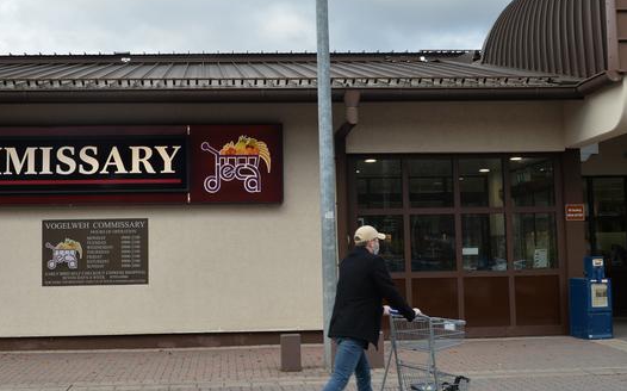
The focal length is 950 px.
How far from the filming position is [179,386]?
10783 mm

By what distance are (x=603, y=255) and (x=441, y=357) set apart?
654 centimetres

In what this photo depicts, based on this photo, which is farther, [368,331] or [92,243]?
[92,243]

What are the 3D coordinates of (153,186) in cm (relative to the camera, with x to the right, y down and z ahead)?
(-237, -14, 1437)

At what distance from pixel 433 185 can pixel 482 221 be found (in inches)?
38.3

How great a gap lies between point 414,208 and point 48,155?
5.57 meters

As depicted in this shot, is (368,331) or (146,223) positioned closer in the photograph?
(368,331)

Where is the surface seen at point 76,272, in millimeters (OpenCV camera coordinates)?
(-3451, 1115, 14373)

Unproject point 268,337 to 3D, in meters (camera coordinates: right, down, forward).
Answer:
(-0.66, 2.12, 14.43)

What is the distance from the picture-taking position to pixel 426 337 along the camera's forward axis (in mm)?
8533

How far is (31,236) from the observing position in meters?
14.4

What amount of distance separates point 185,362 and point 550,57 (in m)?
7.69

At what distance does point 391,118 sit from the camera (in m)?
14.9

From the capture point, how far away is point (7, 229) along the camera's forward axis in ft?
47.4

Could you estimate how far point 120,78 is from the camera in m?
15.0

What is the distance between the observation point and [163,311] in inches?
565

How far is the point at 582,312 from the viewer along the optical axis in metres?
14.5

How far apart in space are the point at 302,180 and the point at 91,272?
3368 mm

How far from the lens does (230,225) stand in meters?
14.5

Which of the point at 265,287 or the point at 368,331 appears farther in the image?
the point at 265,287

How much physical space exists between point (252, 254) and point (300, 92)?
8.40 ft
